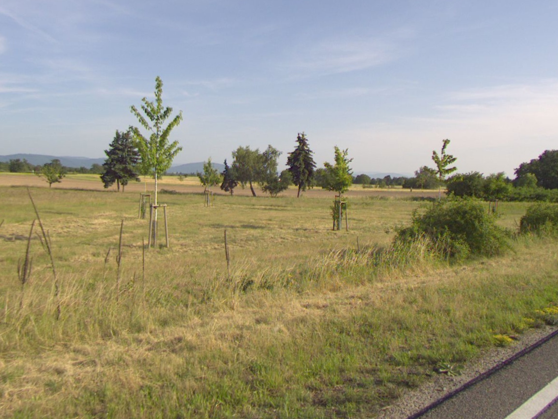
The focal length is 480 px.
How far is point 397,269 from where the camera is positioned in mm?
11697

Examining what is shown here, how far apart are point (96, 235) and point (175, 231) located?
3496mm

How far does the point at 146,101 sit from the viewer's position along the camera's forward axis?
15937mm

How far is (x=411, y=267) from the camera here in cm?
1230

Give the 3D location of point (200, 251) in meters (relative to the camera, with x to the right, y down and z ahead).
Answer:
(-2.62, 1.33, 15.83)

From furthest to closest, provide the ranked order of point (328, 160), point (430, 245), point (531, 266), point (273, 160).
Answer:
point (273, 160) > point (328, 160) > point (430, 245) > point (531, 266)

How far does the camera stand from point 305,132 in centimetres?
7188

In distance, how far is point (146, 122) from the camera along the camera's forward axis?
52.0 feet

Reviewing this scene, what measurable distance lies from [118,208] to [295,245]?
18.6 metres

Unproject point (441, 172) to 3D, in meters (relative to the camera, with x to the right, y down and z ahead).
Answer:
(10.27, -2.32, 31.59)

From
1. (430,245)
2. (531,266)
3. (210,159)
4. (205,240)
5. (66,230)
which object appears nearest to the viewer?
(531,266)

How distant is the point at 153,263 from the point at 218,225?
37.1 ft

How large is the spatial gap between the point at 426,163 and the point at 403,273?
21248 mm

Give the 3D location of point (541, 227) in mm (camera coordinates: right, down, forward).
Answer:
(11128, 705, 21666)

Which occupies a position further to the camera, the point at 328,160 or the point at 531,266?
the point at 328,160

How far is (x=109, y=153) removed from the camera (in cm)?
7450

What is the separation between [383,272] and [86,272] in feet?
23.6

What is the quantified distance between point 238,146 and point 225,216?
40505 millimetres

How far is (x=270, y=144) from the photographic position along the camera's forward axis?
72.0m

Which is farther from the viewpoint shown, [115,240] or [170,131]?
[115,240]

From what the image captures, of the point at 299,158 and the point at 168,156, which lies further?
the point at 299,158

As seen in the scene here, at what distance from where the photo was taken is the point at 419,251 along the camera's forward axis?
13.1m

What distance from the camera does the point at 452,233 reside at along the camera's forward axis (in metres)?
16.3
